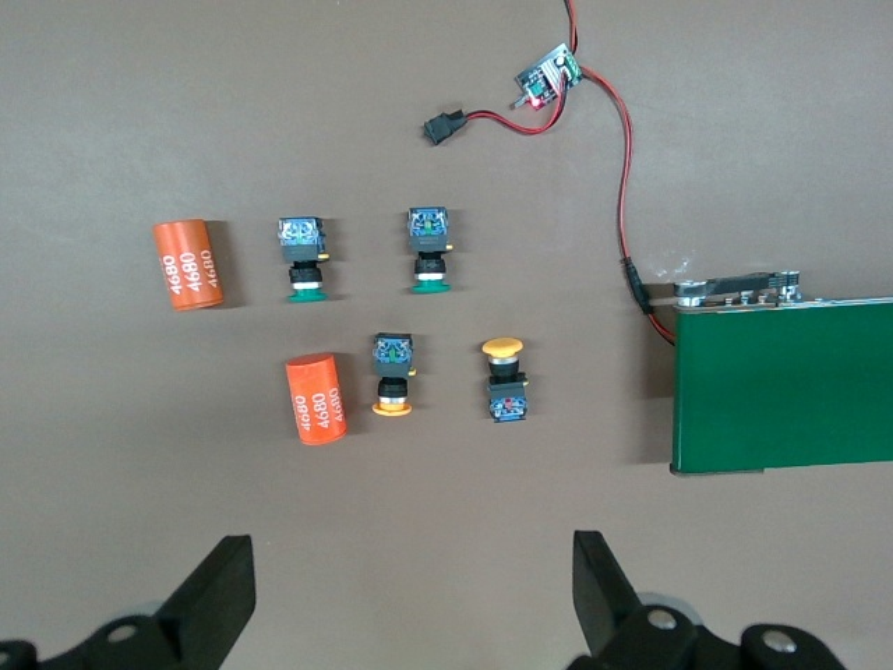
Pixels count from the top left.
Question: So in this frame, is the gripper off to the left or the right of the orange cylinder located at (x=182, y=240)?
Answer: right

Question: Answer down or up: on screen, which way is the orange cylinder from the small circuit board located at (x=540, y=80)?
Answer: down

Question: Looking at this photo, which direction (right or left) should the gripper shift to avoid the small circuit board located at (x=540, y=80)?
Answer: left

